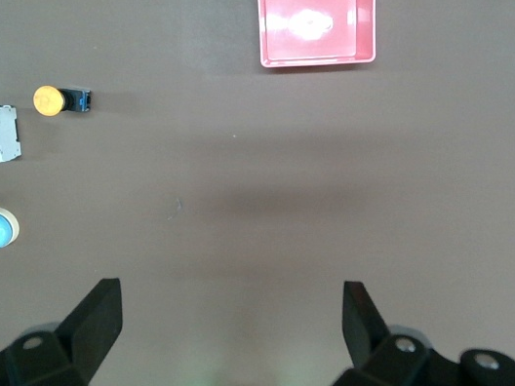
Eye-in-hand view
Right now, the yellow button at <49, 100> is 432 mm from the gripper tips.
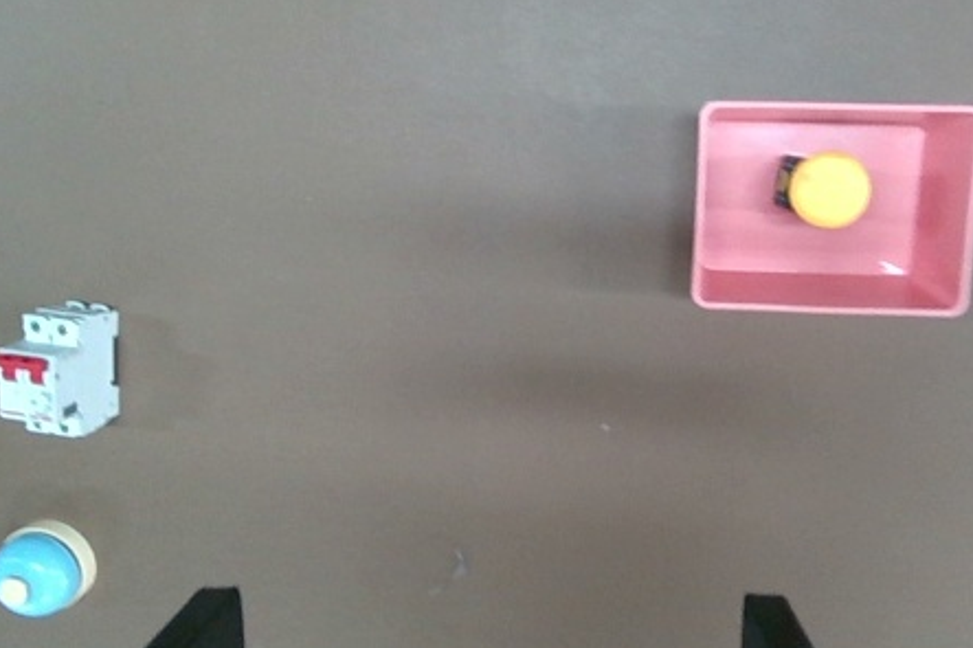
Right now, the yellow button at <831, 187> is 322 mm from the gripper tips.
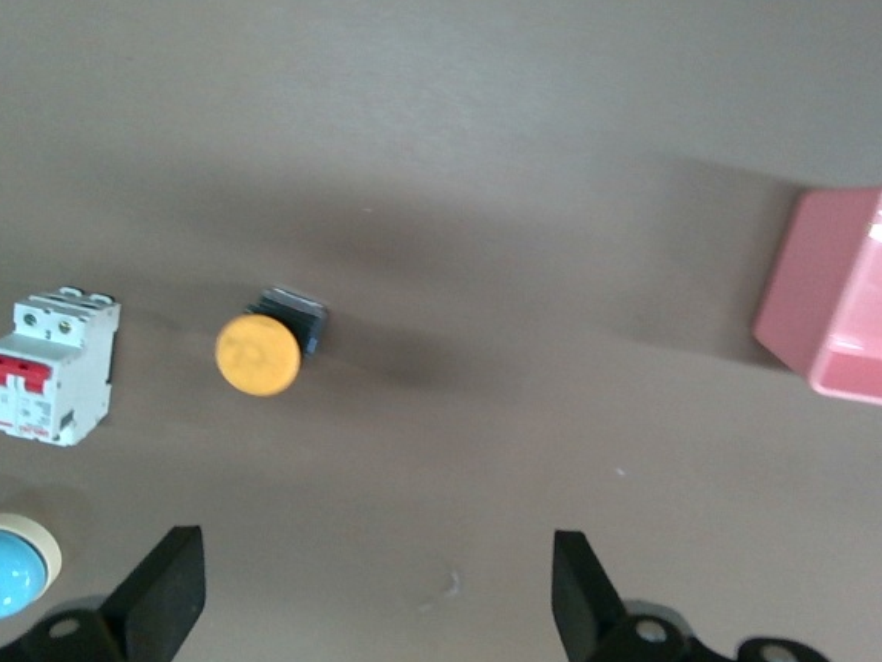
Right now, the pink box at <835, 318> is 265 mm from the gripper tips.
